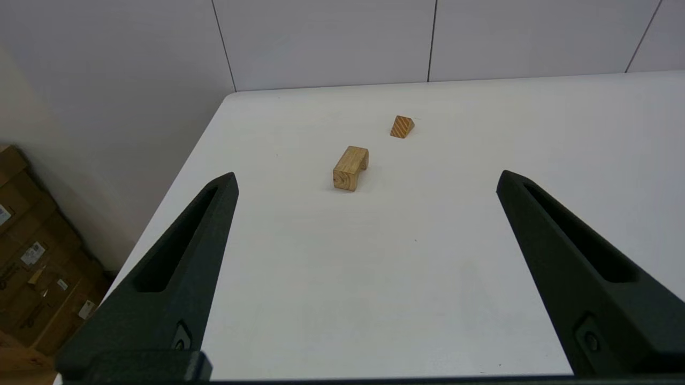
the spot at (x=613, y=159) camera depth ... 48.4 centimetres
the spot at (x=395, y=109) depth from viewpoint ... 62.8 centimetres
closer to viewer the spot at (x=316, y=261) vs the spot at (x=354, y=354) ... the spot at (x=354, y=354)
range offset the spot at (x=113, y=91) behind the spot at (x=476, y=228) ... 33.1 centimetres
